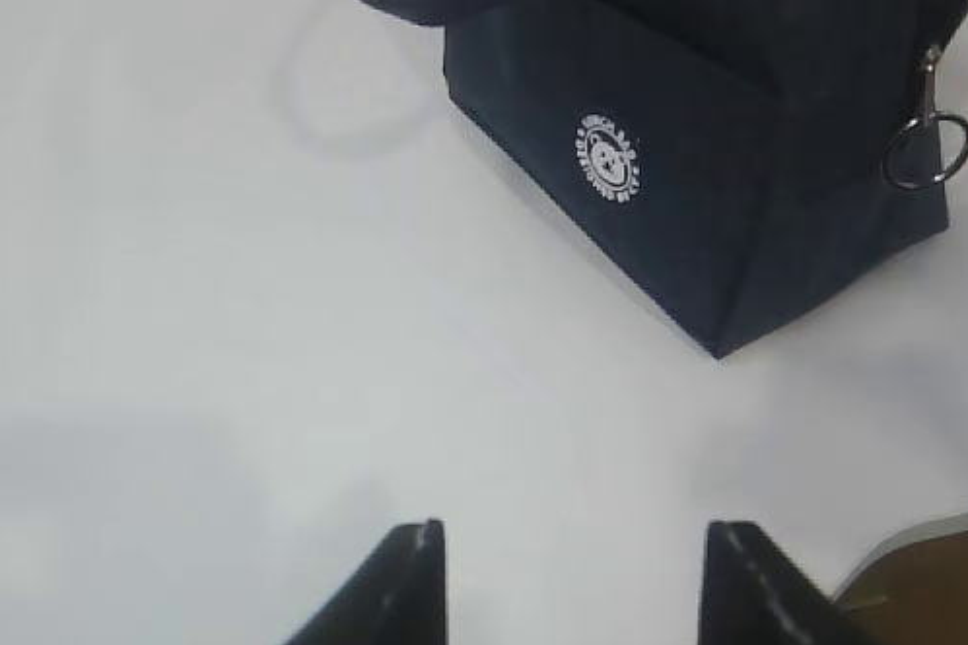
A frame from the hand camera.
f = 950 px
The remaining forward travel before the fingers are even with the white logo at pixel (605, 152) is 271 mm.
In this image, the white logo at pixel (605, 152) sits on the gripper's right.
